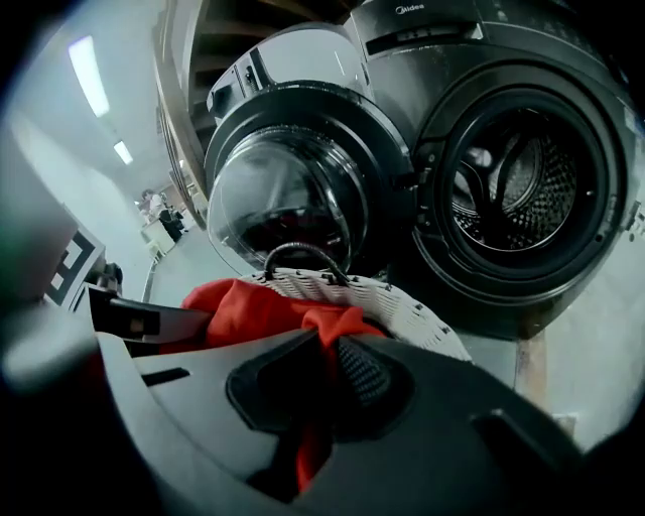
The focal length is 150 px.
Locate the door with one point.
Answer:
(287,197)

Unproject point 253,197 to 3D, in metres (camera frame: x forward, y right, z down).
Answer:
(0.208, -0.113, -0.085)

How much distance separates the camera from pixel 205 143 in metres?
0.987

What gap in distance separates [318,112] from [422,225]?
0.963 ft

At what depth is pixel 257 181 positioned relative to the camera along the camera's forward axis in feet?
0.638

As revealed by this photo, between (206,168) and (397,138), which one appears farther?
(206,168)

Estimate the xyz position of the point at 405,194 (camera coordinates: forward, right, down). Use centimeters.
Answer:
(22.9, 13.0, -10.0)

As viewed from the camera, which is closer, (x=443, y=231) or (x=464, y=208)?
(x=443, y=231)

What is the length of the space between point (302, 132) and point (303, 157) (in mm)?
56

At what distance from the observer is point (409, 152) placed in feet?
0.640

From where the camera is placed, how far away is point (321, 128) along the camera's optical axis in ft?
0.581

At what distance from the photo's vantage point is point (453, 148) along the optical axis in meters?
0.174

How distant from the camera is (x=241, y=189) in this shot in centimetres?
20.7

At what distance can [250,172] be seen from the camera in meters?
0.191

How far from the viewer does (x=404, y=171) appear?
0.673 feet

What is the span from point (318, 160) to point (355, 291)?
176mm

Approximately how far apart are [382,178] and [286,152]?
0.144m

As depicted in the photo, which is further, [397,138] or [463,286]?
[463,286]
